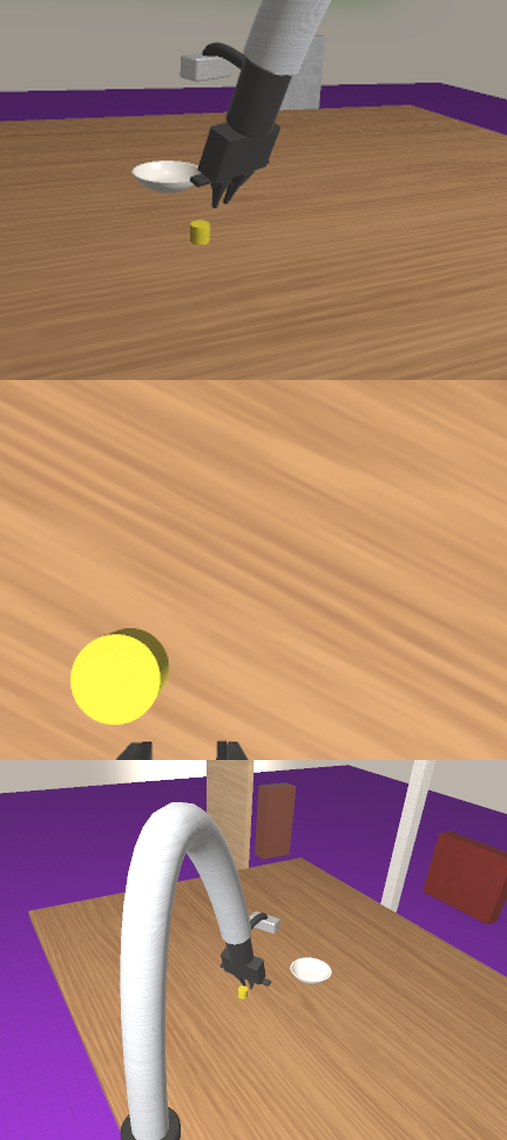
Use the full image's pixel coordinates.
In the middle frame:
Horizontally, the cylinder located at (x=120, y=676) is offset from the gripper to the left.
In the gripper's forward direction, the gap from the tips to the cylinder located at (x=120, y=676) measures two centimetres.
